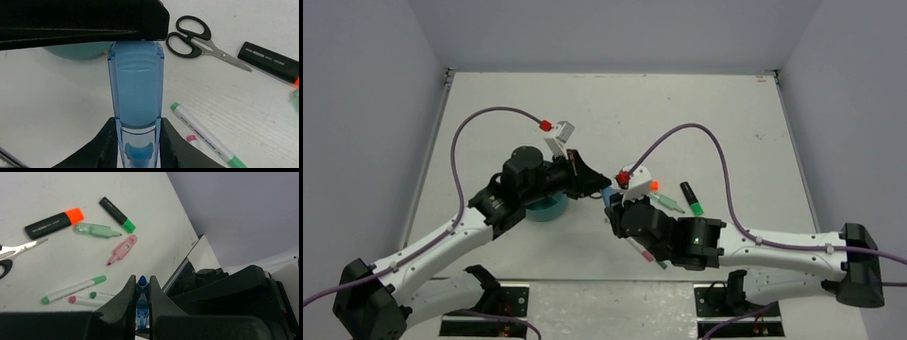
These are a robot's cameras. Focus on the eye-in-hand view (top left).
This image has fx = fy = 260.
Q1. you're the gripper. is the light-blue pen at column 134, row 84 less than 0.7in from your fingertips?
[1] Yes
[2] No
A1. 2

